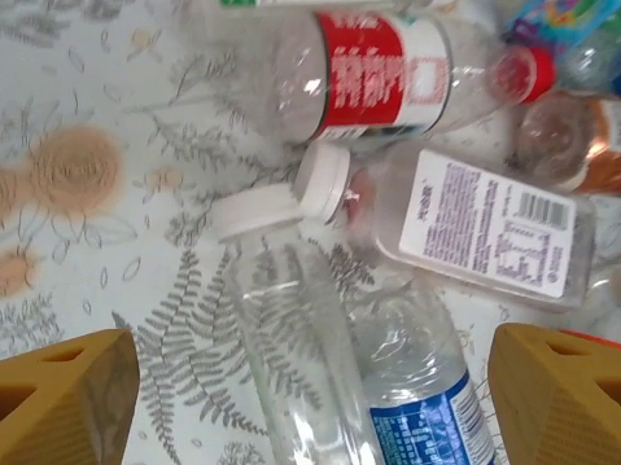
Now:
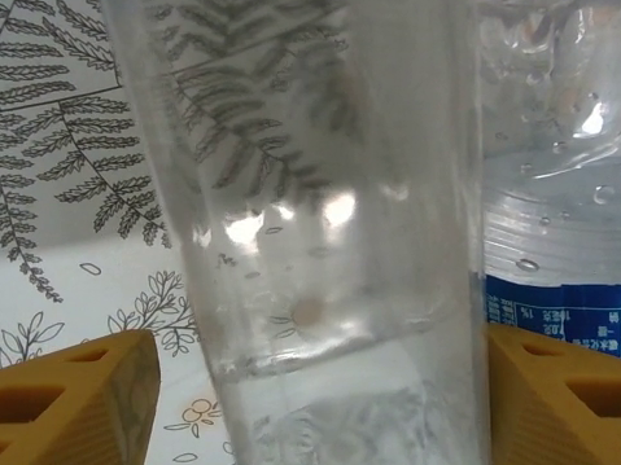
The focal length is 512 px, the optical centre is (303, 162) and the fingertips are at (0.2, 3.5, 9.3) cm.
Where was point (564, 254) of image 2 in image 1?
[394, 391]
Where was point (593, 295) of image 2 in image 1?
[411, 407]
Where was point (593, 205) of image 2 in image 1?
[397, 368]
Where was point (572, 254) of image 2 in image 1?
[396, 390]
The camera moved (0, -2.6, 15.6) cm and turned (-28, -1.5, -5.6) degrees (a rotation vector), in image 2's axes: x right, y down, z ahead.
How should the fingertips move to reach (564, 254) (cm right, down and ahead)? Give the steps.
In image 1: (394, 391)
Lens distortion: small
Without the rotation = (394, 391) rotated by (28, 1.5, 5.6) degrees = (390, 135)
Parallax in x = 390 − 564 = -174 px
Pixels from centre = 390 − 303 = 87 px
Depth = (focal length × move right − pixels from centre × move ahead) ÷ parallax = (512 × 0 − 87 × 15.6) ÷ (-174) = (0 − 1357.2) ÷ (-174) = -1357.2 ÷ (-174) = 7.8 cm
Right of the camera = (x − centre x) × depth ÷ focal length = (564 − 303) × 7.8 ÷ 512 = 4.0 cm
Down from the camera = (y − centre y) × depth ÷ focal length = (254 − 162) × 7.8 ÷ 512 = 1.4 cm
From the fingertips = (right, down, depth) − fingertips = (4.0, 1.4, 7.8) − (0.2, 3.5, 9.3) = (3.8, -2.1, -1.5) cm
Between the fingers? no
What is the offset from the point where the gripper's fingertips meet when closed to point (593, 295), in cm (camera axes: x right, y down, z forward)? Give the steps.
In image 1: (411, 407)
Lens distortion: small
Without the rotation = (411, 407) rotated by (28, 1.5, 5.6) degrees = (403, 150)
Parallax in x = 403 − 593 = -190 px
Pixels from centre = 403 − 303 = 100 px
Depth = (focal length × move right − pixels from centre × move ahead) ÷ parallax = (512 × 0 − 100 × 15.6) ÷ (-190) = (0 − 1560) ÷ (-190) = -1560 ÷ (-190) = 8.2 cm
Right of the camera = (x − centre x) × depth ÷ focal length = (593 − 303) × 8.2 ÷ 512 = 4.6 cm
Down from the camera = (y − centre y) × depth ÷ focal length = (295 − 162) × 8.2 ÷ 512 = 2.1 cm
From the fingertips = (right, down, depth) − fingertips = (4.6, 2.1, 8.2) − (0.2, 3.5, 9.3) = (4.4, -1.4, -1.1) cm
Between the fingers? maybe
